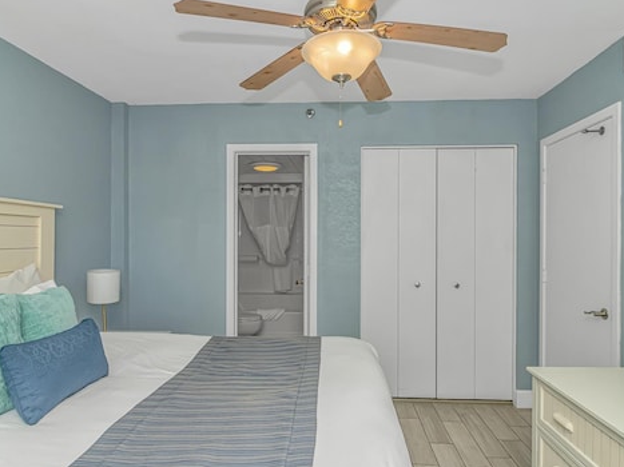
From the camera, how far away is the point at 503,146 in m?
3.57

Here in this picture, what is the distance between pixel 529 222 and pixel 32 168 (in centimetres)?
361

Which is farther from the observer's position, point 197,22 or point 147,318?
point 147,318

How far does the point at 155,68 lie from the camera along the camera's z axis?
2.94 metres

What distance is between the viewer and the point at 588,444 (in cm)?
161

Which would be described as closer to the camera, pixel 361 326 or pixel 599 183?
pixel 599 183

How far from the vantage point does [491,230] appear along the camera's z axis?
3581 millimetres

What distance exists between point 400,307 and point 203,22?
8.34 ft

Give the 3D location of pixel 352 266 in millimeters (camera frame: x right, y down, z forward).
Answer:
(338, 275, 3661)

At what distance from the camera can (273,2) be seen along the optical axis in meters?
2.10

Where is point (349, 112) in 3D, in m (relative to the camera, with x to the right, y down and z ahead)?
(0.31, -1.01, 3.65)

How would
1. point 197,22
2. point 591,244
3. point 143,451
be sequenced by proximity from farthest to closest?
point 591,244
point 197,22
point 143,451

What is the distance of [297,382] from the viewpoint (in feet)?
6.12

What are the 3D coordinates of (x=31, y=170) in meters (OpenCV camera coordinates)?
(-1.73, -0.39, 2.72)

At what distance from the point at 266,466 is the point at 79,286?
8.55 feet

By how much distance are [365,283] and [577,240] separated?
1.57 metres

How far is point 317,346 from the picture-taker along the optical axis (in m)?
2.46

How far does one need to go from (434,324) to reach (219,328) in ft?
5.94

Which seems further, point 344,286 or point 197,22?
point 344,286

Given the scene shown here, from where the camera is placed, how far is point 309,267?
3.68 m

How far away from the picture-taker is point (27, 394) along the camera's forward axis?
1.50 meters

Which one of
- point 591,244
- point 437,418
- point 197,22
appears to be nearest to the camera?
point 197,22

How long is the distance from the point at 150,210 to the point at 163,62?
1.36 meters
